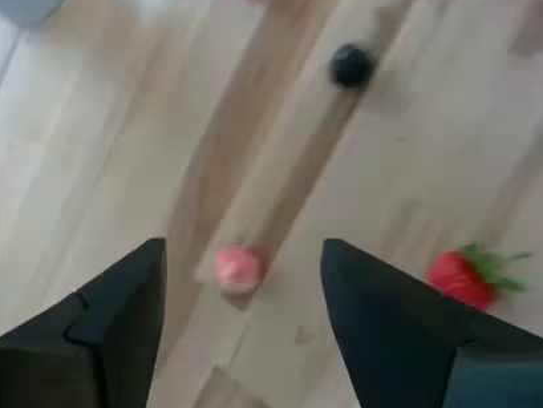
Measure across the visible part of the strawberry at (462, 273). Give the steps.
Physical span ≈ 4.9 cm
Edge pixels: (430, 268), (521, 284)
Span in pixels = sqrt((521 - 430)^2 + (284 - 268)^2) = 92 px
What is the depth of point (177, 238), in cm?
31.1
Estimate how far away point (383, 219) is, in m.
0.25
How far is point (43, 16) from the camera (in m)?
0.39
